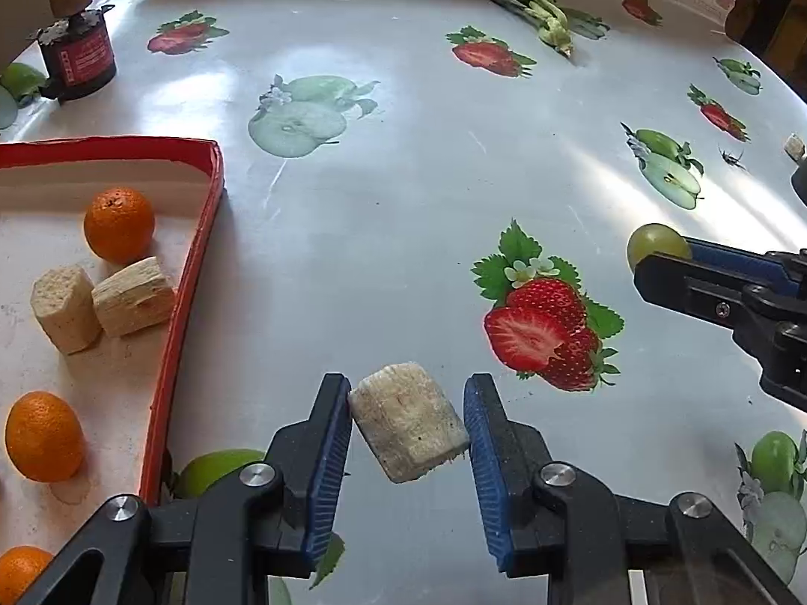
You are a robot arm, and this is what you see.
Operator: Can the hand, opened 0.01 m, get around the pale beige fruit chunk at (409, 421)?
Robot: No
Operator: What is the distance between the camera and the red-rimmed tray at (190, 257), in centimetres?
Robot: Roughly 17.2 cm.
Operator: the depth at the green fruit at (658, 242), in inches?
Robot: 6.2 in or so.
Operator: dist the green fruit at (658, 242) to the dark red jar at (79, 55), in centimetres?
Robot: The distance is about 38.1 cm.
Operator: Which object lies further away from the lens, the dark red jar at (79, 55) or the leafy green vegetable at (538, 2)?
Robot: That's the leafy green vegetable.
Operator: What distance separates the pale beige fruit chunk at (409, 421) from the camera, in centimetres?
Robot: About 10.3 cm from the camera.
